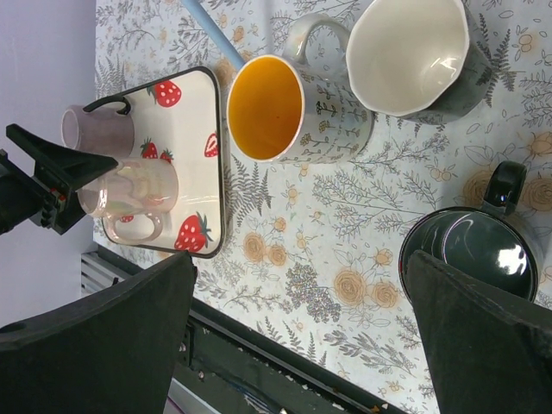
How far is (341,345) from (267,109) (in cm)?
26.8

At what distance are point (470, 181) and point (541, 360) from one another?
0.932 feet

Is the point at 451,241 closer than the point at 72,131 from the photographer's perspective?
Yes

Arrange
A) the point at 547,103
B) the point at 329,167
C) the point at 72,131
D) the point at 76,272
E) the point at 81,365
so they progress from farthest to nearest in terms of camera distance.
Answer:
the point at 76,272 > the point at 72,131 > the point at 329,167 > the point at 547,103 > the point at 81,365

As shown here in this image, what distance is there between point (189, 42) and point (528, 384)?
1.915ft

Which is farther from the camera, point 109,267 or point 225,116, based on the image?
point 109,267

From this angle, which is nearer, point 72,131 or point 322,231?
point 322,231

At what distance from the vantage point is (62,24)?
742 millimetres

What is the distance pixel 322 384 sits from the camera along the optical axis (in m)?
0.442

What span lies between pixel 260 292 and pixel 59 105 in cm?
58.2

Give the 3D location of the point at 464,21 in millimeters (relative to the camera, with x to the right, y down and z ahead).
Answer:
(109, -107, 208)

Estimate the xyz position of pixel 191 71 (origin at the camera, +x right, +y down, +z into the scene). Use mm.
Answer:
(-116, -189, 528)

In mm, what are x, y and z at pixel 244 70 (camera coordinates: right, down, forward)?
(-26, -115, 318)

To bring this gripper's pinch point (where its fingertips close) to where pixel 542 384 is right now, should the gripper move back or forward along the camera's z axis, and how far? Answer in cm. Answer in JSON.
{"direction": "back", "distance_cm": 8.7}

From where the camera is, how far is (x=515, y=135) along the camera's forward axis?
11.36 inches

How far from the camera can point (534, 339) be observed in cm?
6.4

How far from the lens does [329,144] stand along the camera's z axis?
1.063 ft

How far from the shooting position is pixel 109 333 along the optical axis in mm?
86

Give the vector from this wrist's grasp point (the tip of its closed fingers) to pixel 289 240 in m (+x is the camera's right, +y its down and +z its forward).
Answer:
(0.007, 0.020, 0.305)

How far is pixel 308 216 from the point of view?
43.3 cm

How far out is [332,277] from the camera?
16.42 inches

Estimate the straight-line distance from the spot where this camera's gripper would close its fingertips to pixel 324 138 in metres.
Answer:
0.186

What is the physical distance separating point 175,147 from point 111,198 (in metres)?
0.123

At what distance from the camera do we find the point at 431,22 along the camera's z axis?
0.257 metres

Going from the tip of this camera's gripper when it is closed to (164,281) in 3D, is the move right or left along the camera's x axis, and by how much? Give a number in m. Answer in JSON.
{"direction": "left", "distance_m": 0.045}

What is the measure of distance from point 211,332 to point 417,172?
1.276ft

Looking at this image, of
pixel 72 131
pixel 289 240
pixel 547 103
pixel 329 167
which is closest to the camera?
pixel 547 103
